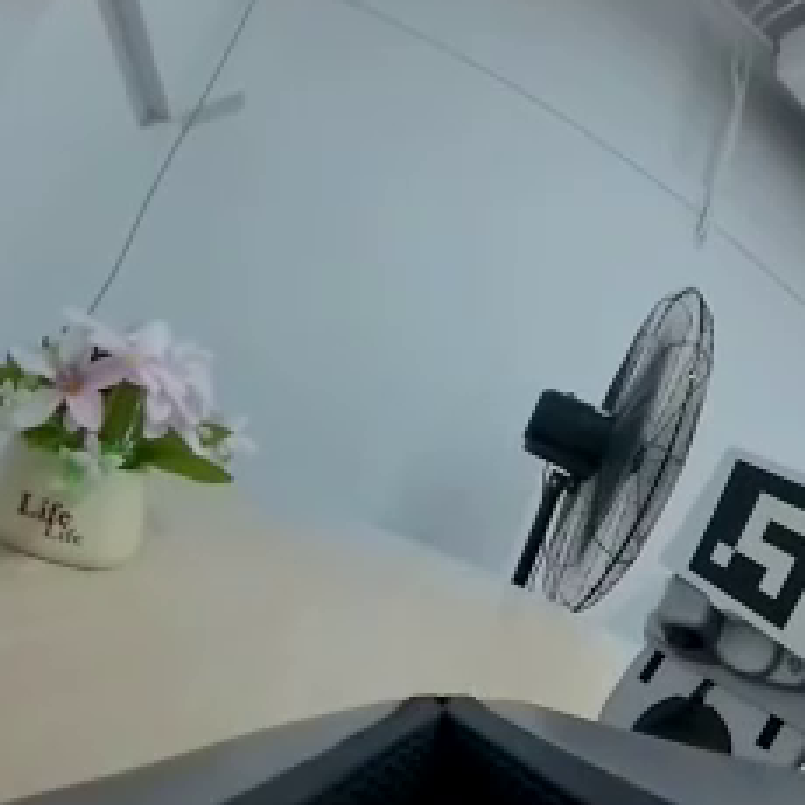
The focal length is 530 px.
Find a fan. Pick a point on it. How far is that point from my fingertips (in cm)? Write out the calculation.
Where the fingertips would meet: at (471, 673), depth ≈ 11.0 cm
Fan: at (617, 460), depth ≈ 110.6 cm
Ahead = object depth − fingertip depth = 110.6 − 11.0 = 99.6 cm
Right of the fingertips ≈ 38.8 cm
Down from the fingertips ≈ 1.0 cm
Distance = √(ahead² + right² + down²) = √(99.6² + 38.8² + 1.0²) = 106.9 cm
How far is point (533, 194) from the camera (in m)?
1.728
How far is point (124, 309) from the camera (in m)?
1.378
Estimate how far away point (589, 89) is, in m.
1.741
